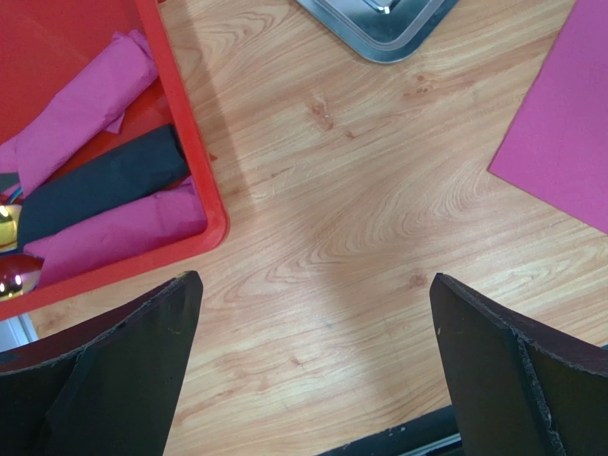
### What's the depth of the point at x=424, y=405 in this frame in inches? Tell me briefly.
From the lens, the point at x=424, y=405 is about 14.3 inches away.

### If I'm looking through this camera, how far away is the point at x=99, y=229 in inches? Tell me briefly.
Along the camera's viewing axis, the point at x=99, y=229 is 13.6 inches out.

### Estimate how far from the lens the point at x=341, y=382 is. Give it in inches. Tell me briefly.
The distance between the lens and the point at x=341, y=382 is 14.5 inches.

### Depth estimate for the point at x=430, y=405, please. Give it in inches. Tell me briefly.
From where the picture was taken, the point at x=430, y=405 is about 14.3 inches away.

